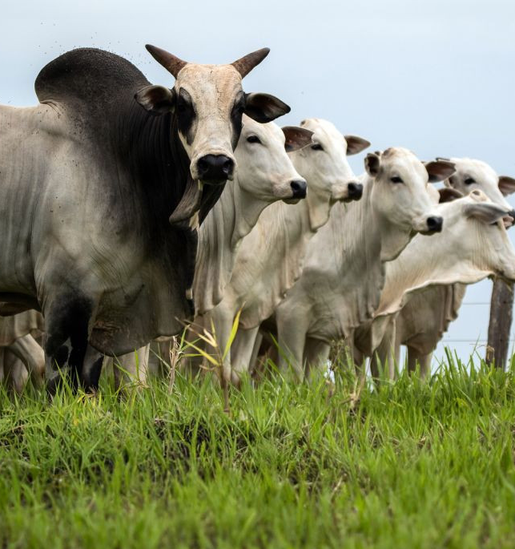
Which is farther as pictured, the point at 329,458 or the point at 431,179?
the point at 431,179

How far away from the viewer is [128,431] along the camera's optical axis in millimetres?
11245

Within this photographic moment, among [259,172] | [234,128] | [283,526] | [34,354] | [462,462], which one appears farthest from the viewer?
[34,354]

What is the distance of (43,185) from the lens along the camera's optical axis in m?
13.8

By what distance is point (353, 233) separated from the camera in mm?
19960

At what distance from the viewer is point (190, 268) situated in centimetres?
1415

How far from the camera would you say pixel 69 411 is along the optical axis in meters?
11.9

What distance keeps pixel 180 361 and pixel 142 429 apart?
20.5ft

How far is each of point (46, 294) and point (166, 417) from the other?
2.13 m

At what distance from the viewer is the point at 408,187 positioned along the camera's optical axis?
1979cm

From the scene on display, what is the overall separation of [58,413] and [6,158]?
2.39 m

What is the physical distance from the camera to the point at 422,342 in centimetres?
2337

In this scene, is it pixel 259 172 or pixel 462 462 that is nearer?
pixel 462 462

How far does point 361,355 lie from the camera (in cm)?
2212

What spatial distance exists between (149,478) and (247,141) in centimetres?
596

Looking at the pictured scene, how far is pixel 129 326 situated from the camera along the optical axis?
14335mm

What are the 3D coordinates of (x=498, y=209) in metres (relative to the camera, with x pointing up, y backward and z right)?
(0.51, -21.24, 1.91)

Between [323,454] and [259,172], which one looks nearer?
[323,454]

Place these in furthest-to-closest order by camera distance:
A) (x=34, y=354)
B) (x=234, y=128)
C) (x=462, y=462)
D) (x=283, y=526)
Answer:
1. (x=34, y=354)
2. (x=234, y=128)
3. (x=462, y=462)
4. (x=283, y=526)

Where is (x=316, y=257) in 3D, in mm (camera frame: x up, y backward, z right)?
(124, -19810, 438)

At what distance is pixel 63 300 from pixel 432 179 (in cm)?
836

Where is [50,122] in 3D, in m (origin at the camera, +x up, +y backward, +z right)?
(0.80, -14.12, -1.09)

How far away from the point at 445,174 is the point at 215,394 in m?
9.25
